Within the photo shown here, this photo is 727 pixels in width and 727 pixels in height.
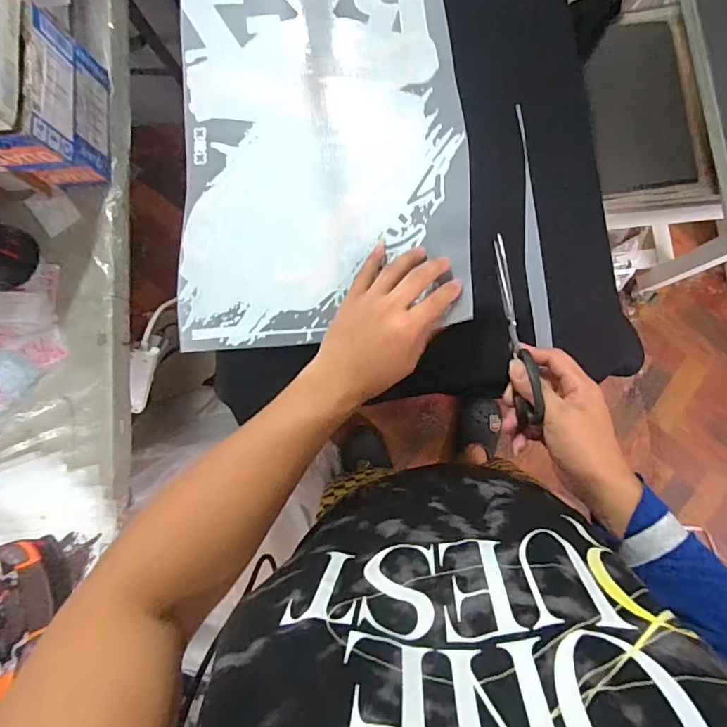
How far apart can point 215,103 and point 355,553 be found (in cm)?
47.3

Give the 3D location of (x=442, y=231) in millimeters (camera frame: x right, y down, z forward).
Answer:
(83, -138, 488)

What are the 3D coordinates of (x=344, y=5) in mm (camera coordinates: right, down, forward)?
(-21, -399, 511)

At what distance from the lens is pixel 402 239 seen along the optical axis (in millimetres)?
493

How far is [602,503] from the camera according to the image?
0.381 m

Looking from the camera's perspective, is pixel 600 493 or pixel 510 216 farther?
pixel 510 216

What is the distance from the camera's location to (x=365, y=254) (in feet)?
1.622

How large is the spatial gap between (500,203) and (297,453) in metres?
0.319

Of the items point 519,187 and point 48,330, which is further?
point 48,330

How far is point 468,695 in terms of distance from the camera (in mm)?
228

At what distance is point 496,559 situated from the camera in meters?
0.319

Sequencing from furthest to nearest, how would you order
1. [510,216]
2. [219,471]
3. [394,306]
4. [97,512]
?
[97,512] → [510,216] → [394,306] → [219,471]

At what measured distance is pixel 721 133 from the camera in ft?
1.607

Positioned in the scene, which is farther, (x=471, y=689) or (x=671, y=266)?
(x=671, y=266)

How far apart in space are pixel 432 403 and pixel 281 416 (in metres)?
1.126

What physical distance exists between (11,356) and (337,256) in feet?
1.538

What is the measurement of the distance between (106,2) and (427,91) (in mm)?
534

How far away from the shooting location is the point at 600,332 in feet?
1.564

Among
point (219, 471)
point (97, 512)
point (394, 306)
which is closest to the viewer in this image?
point (219, 471)

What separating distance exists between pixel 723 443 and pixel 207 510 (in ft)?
5.005

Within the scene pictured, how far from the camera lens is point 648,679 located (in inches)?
8.68

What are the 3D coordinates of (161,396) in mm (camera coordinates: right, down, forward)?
(-563, 84, 1446)

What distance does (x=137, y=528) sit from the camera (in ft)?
1.163
